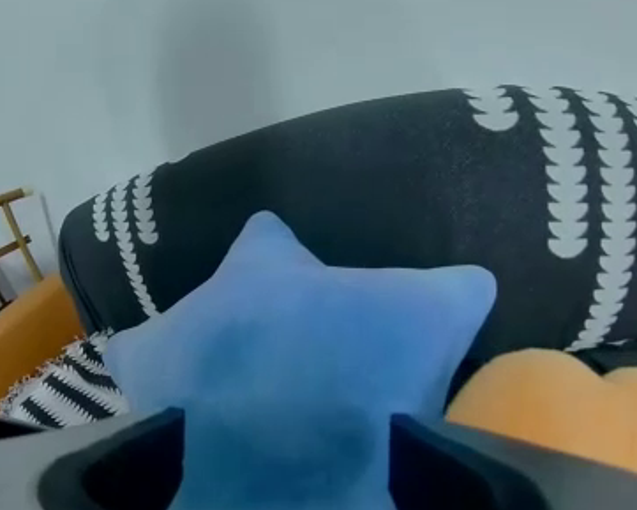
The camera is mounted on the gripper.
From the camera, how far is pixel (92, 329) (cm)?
42.1
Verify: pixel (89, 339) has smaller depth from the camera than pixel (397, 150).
No.
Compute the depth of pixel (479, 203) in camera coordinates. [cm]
27.0
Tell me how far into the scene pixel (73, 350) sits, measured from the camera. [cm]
37.2
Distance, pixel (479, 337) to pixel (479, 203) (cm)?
15.7
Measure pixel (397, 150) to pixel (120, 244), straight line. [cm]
43.0
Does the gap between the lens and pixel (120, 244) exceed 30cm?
Yes.
